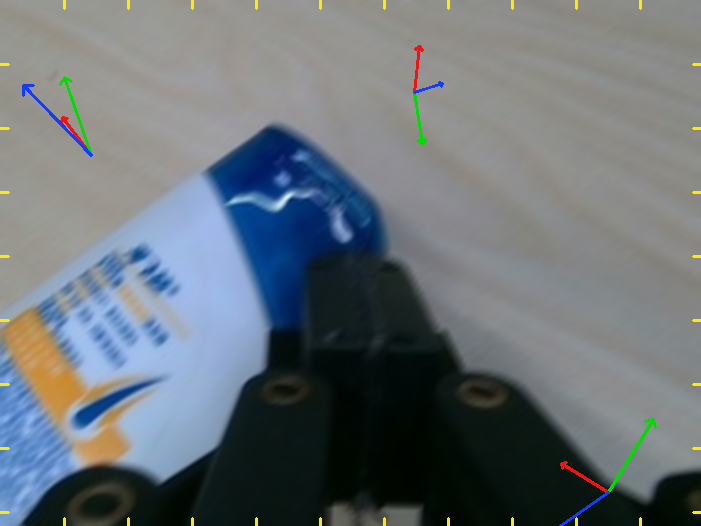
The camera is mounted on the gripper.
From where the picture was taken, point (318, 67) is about 7.0 inches away.
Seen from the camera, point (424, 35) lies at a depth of 7.1 inches.
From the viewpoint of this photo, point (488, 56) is 6.9 inches away.
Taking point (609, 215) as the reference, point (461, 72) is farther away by 0.9 inches.
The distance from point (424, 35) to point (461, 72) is 0.8 inches.
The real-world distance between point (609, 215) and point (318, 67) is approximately 3.6 inches.
